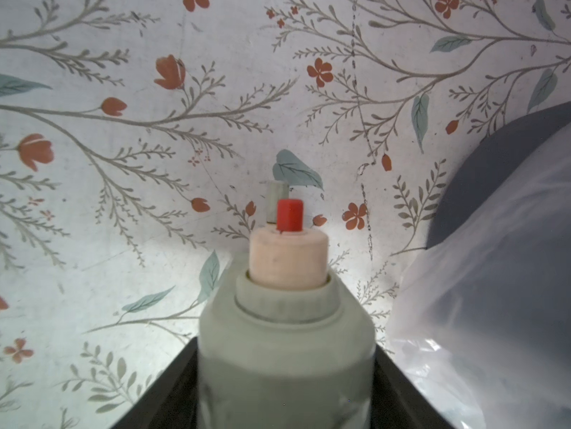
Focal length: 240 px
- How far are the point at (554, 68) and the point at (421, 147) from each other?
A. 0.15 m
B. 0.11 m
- B. 0.11 m
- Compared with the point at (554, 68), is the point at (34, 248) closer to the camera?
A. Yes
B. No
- A. Yes
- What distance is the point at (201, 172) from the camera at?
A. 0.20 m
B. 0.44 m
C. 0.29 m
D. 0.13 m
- D. 0.13 m
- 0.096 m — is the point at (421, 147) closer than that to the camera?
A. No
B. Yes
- A. No
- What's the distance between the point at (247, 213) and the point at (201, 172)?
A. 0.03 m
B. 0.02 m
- A. 0.03 m
